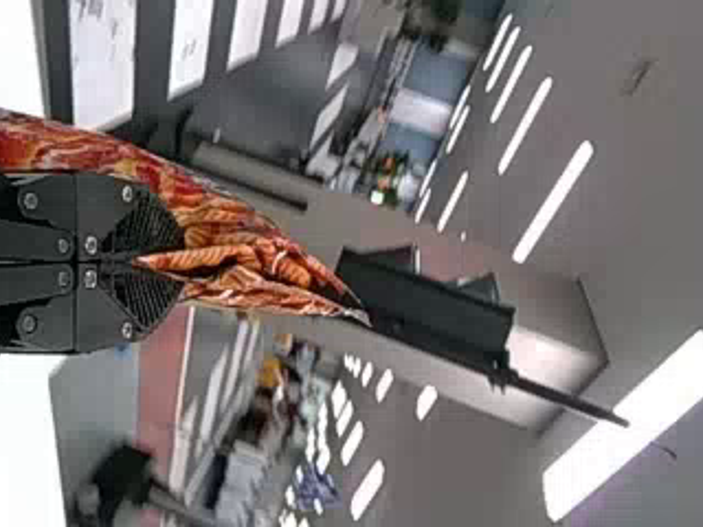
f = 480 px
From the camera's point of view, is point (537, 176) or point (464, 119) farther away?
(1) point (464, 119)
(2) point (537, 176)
(1)
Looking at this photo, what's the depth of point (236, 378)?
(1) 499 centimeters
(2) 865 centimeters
(2)
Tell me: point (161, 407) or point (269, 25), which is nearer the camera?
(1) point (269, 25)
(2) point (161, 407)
(1)
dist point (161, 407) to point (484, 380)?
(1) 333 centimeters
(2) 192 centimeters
(1)
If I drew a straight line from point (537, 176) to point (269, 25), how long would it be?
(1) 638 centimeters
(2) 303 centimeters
(2)
